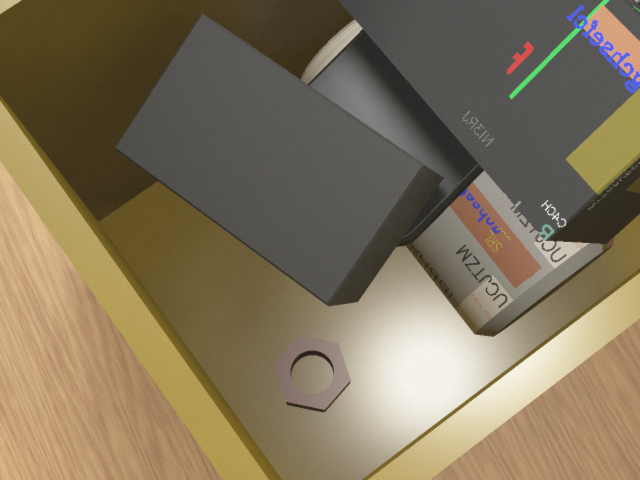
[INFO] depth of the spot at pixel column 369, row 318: 52.9 centimeters
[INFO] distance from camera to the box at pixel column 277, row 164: 35.9 centimeters
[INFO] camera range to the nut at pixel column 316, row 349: 50.9 centimeters
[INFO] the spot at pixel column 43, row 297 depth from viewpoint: 53.5 centimeters
